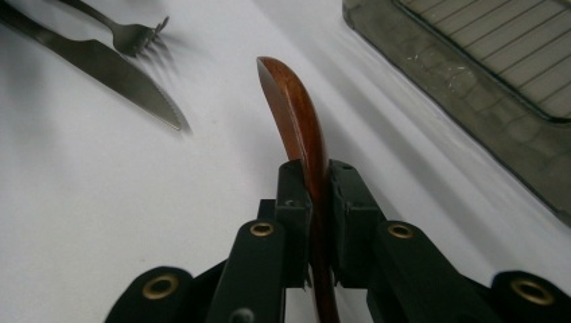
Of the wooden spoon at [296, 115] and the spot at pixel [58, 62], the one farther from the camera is the spot at pixel [58, 62].
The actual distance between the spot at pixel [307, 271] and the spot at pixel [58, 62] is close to 8 inches.
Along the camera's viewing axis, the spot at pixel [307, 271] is 3 inches out.
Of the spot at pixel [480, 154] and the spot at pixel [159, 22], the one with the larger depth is the spot at pixel [159, 22].
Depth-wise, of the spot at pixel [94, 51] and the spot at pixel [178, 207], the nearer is the spot at pixel [178, 207].
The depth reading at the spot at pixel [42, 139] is 6 inches.
